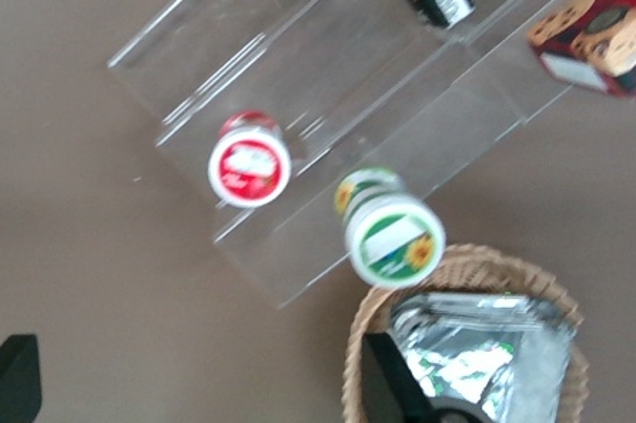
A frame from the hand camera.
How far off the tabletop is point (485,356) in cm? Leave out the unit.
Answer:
6.0
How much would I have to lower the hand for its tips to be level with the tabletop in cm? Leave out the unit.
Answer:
39.8
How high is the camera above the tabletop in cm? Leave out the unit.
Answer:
53.3
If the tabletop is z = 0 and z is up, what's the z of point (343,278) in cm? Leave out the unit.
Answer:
0.0
